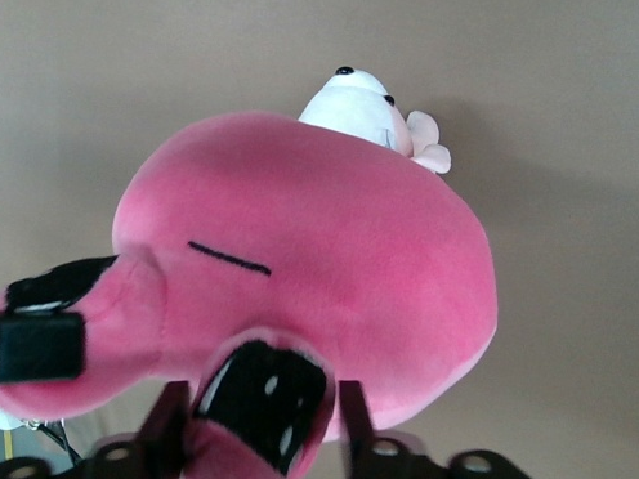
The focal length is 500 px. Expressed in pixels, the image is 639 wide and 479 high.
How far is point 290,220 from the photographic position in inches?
6.79

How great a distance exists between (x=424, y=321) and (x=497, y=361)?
42.3 centimetres

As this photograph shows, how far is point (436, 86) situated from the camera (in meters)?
0.500

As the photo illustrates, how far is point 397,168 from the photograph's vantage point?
0.662 feet

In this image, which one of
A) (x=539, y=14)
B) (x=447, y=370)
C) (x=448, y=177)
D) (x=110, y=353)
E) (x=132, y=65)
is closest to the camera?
(x=110, y=353)

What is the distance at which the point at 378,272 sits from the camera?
17.1cm

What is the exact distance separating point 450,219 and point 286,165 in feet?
0.212

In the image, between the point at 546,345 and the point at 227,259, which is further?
the point at 546,345

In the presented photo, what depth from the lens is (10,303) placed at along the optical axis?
0.147 m

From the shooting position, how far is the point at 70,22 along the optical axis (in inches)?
26.79

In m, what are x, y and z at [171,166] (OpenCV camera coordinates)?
(-0.053, -0.026, 0.177)

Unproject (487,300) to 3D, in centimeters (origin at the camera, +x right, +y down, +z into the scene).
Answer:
(6.0, 2.2, 18.3)

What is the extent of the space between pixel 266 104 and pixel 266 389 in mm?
495

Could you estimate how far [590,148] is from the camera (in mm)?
460

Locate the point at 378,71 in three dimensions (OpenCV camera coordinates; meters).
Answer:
(0.061, -0.176, 0.520)

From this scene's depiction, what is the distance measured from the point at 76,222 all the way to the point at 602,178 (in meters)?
0.722

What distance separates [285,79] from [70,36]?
359 millimetres

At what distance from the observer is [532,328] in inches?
20.65

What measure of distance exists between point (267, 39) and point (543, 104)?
302mm

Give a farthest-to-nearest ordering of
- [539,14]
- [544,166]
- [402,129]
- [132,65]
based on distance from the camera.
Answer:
[132,65] > [544,166] > [539,14] > [402,129]

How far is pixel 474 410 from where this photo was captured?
0.576m

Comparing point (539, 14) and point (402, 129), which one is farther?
point (539, 14)

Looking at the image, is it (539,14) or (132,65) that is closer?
(539,14)
